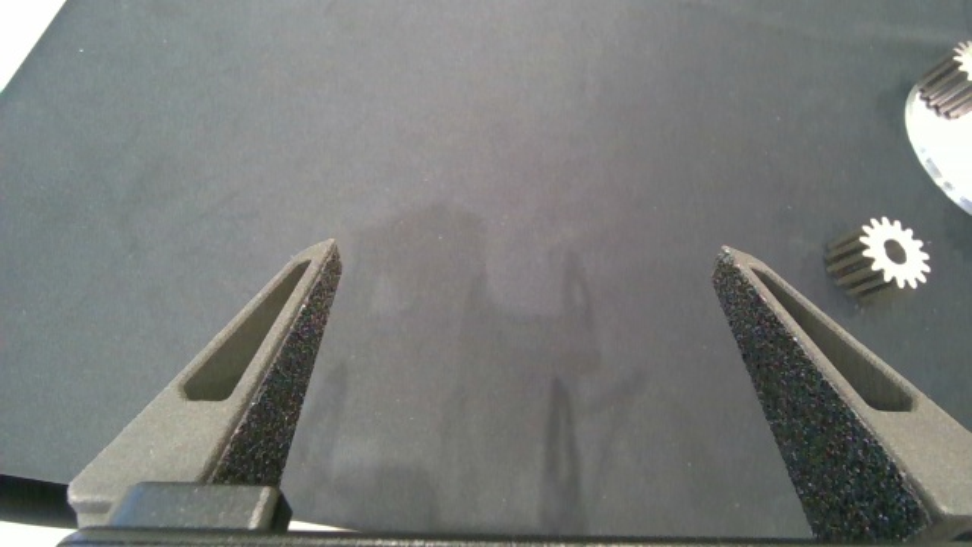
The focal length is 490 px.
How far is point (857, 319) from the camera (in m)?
0.277
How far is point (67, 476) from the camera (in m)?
0.184
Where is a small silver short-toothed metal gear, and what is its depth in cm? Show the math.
Position in the image: (875, 259)
Endpoints: (870, 224), (883, 288)
Size in the image = √((883 − 870)² + (288 − 224)²) = 65 px
Real size ≈ 3.6 cm
Depth = focal length × real size ÷ size in the image = 490 × 3.6 ÷ 65 = 27.1 cm
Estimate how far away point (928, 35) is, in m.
0.384
